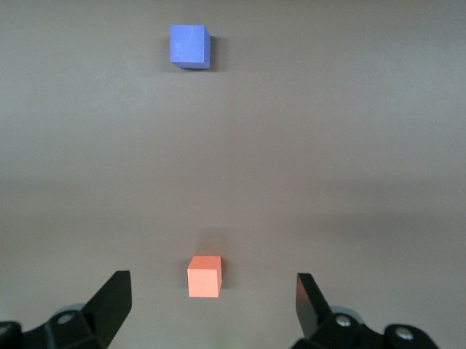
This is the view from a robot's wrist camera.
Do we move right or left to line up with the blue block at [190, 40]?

Left

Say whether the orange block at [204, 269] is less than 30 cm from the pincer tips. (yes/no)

No

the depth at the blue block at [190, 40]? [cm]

47.6 cm

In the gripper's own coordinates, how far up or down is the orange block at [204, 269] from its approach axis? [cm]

Down 17.5 cm

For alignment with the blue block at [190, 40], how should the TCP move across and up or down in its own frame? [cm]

Left 6.1 cm and up 25.2 cm

